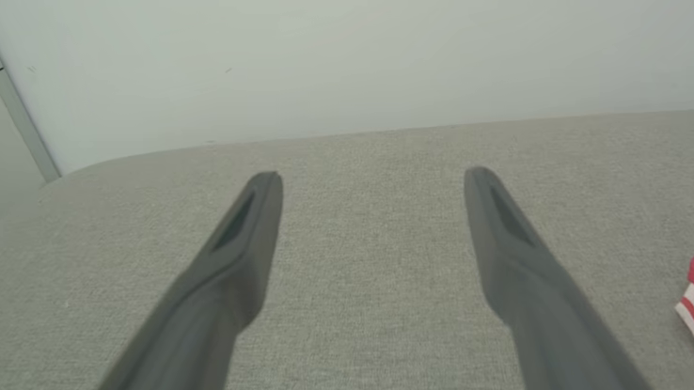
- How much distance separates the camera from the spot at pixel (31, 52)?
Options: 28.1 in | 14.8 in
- 28.1 in
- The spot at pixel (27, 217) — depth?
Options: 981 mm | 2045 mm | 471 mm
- 471 mm
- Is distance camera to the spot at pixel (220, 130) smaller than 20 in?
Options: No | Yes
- No
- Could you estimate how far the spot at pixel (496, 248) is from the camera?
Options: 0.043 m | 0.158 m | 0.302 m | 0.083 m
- 0.083 m
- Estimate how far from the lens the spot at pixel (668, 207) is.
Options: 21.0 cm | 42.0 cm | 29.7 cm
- 29.7 cm
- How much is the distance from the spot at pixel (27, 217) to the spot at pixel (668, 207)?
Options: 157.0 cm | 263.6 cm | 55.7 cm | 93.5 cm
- 55.7 cm
